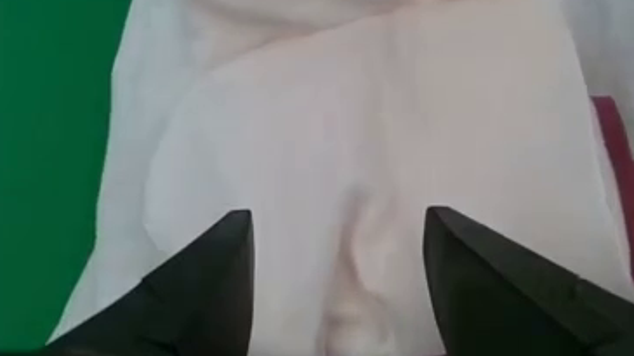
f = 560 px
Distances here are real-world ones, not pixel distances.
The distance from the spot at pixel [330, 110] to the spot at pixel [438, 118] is 31 millimetres.
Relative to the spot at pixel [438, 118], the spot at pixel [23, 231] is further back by 62 millimetres.
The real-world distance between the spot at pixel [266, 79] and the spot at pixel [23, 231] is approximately 132 millimetres.
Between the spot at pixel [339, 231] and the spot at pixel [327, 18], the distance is 66 millimetres.
